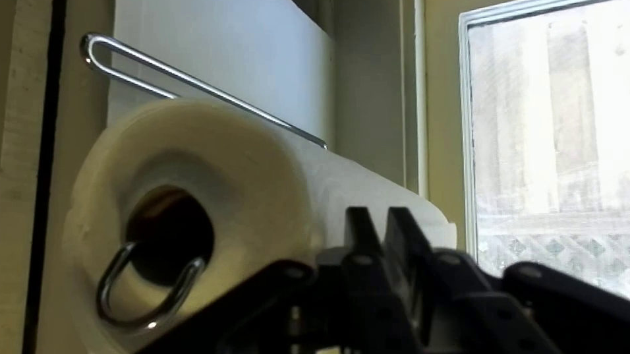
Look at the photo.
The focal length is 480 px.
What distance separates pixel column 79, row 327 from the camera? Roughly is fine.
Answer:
19 centimetres
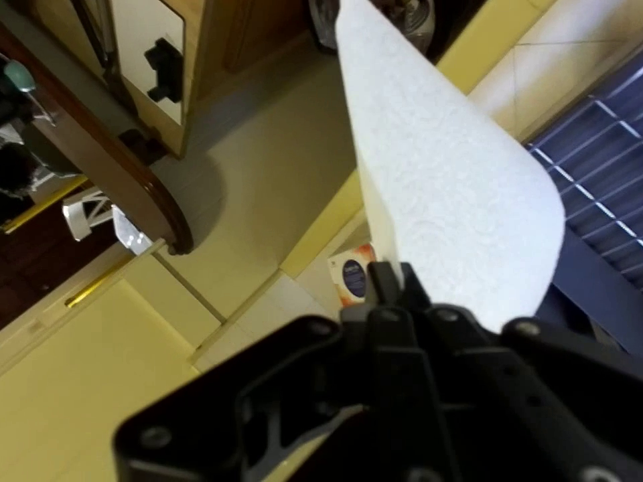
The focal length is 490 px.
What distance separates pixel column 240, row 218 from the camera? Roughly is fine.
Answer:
128 centimetres
